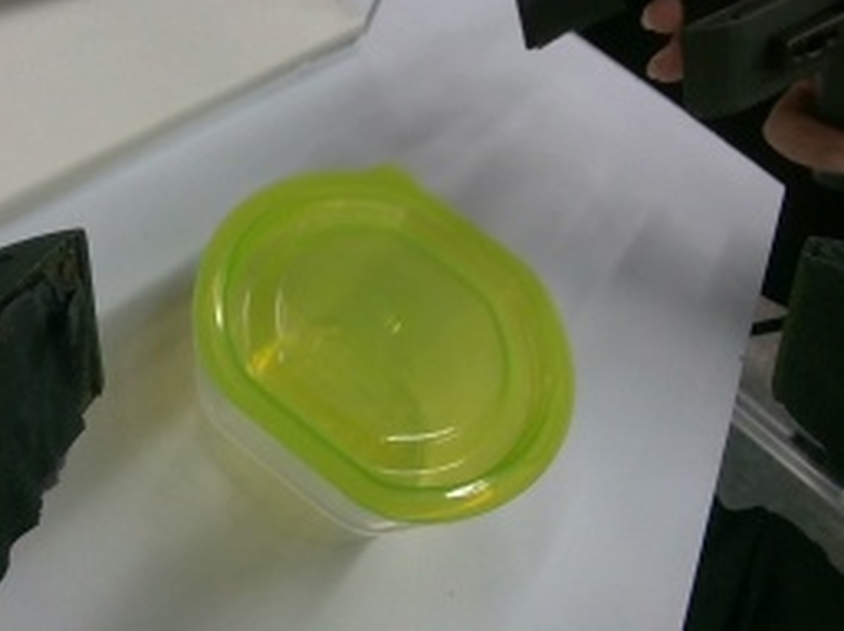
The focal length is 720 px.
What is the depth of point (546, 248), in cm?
33.7
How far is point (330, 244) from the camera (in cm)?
20.7
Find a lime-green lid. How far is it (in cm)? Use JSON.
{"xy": [382, 343], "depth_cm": 20.0}
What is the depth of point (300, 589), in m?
0.194
